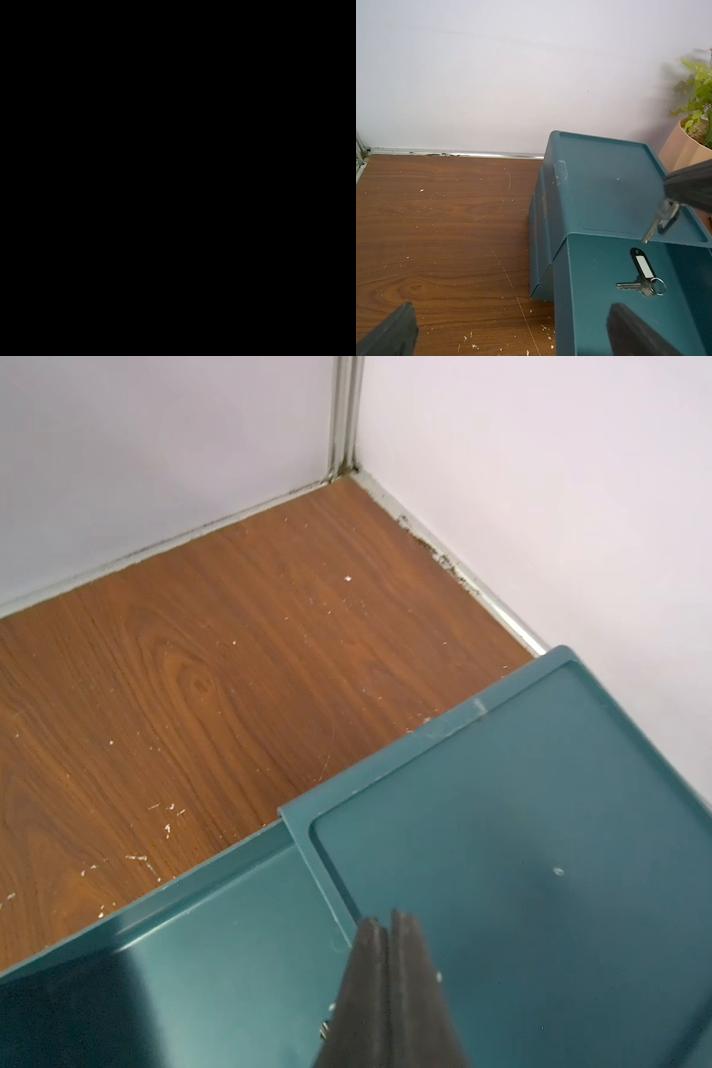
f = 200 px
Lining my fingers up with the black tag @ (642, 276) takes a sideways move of 177 mm to the right.
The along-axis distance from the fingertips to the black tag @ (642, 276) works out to 131 mm.
